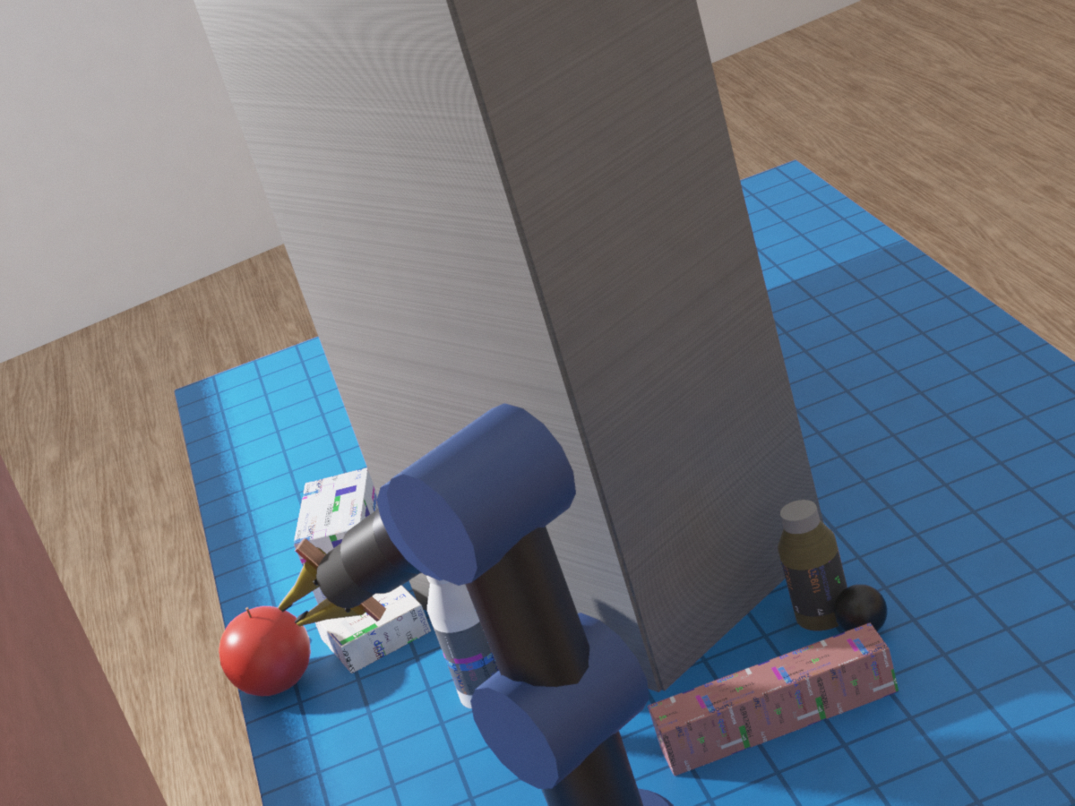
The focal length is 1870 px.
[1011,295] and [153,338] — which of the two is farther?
[153,338]

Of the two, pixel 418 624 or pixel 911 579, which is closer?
pixel 911 579

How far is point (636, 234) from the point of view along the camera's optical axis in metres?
1.427

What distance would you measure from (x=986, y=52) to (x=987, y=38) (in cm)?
10.0

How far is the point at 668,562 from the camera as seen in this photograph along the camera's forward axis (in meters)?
1.514

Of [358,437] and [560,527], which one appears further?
[358,437]

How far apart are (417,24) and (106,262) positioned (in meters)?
3.729

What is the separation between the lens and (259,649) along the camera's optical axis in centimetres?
164.5

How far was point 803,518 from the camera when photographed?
1.508 m

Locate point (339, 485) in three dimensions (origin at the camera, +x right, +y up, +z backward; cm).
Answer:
(-19.4, -8.1, -182.9)

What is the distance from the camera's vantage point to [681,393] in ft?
4.896

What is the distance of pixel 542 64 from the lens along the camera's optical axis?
1332 millimetres

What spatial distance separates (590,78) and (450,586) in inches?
17.24

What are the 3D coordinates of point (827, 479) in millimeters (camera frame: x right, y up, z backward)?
(271, -72, -1747)

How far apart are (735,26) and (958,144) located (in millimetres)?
1170

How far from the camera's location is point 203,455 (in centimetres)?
216.2

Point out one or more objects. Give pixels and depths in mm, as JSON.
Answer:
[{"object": "box", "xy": [373, 637], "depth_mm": 1681}, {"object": "bottle", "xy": [810, 565], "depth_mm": 1517}]

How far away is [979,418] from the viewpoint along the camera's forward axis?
1.767 m
